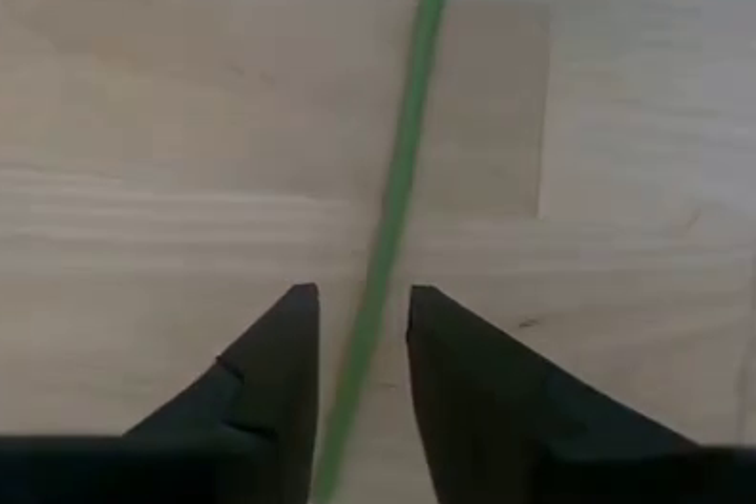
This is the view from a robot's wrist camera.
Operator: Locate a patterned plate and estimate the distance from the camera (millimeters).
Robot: Can't see any patterned plate
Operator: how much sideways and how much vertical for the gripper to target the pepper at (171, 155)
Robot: Can't see any pepper
